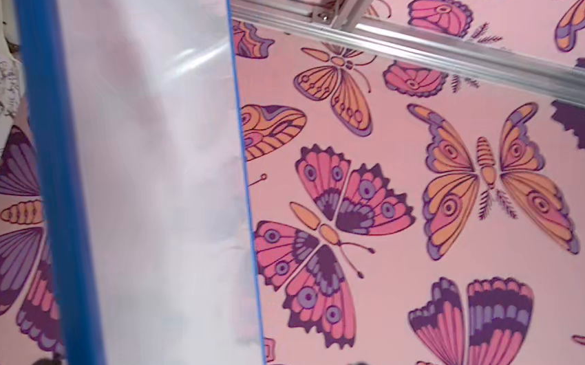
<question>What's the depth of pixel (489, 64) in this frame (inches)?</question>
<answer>29.6 in</answer>
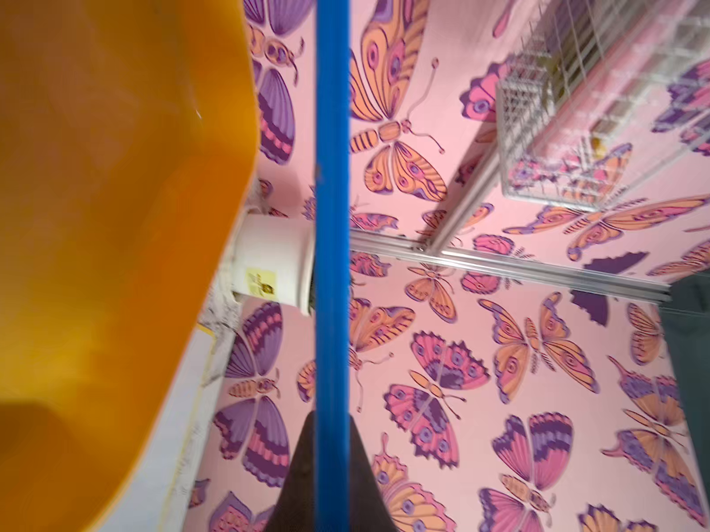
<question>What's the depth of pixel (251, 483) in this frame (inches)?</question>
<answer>21.0 in</answer>
